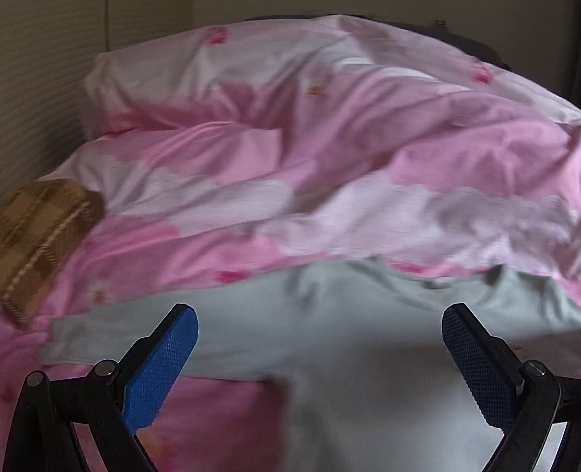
[INFO] point (504, 15) depth beyond point (89, 288): 91.4 centimetres
[INFO] real distance point (89, 288) to point (407, 144): 46.8 centimetres
[INFO] point (217, 238) compared to point (380, 373), nearer: point (380, 373)
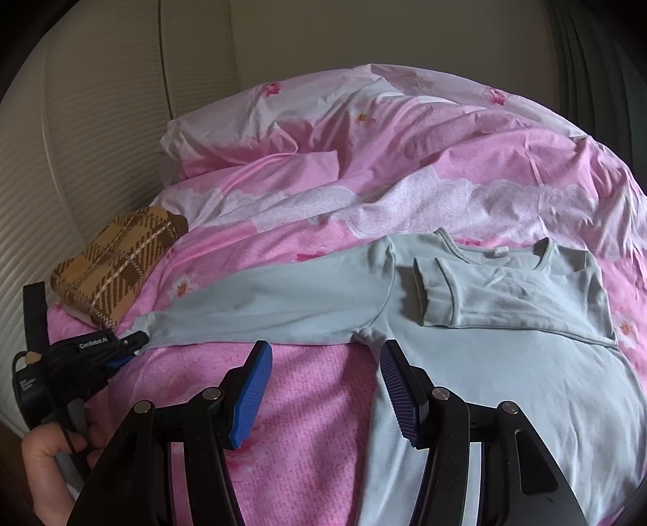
[INFO] point (423, 182) depth beyond point (379, 324): 14.0 centimetres
[INFO] real distance point (508, 232) to point (476, 283): 14.5 centimetres
[INFO] point (476, 283) compared to point (379, 262), nearer: point (476, 283)
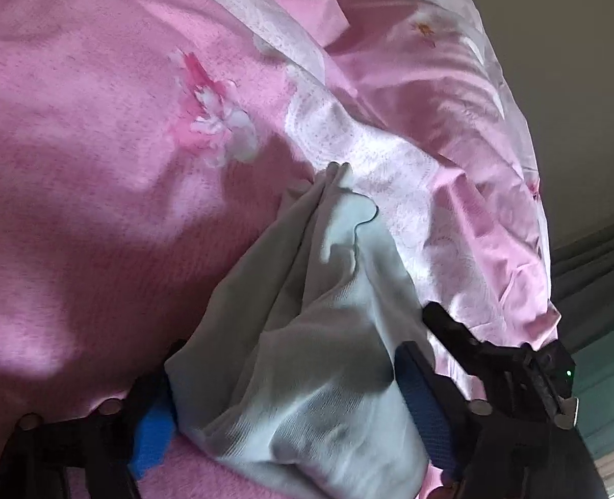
[INFO] point (544, 181) depth beyond point (86, 150): 165.7 centimetres
[INFO] real distance point (312, 230) to point (162, 471): 10.9 centimetres
[INFO] point (267, 402) compared to point (312, 230), nearer: point (267, 402)
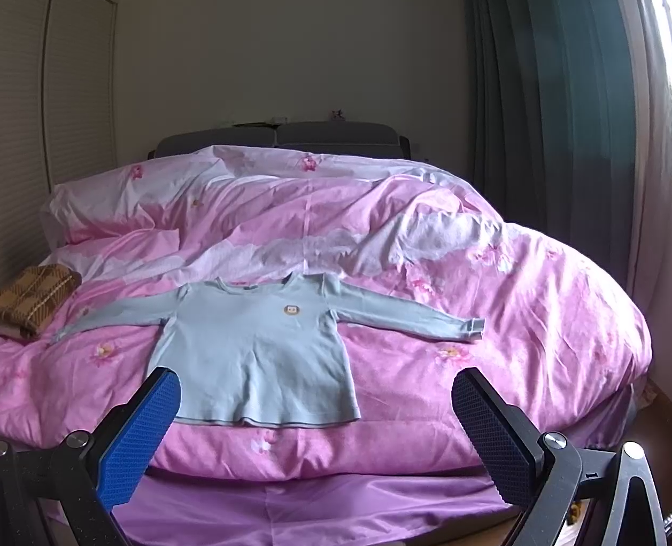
[INFO] real distance point (124, 109) to point (175, 49): 63.8 centimetres
[INFO] point (483, 177) compared to point (357, 508), nearer: point (357, 508)
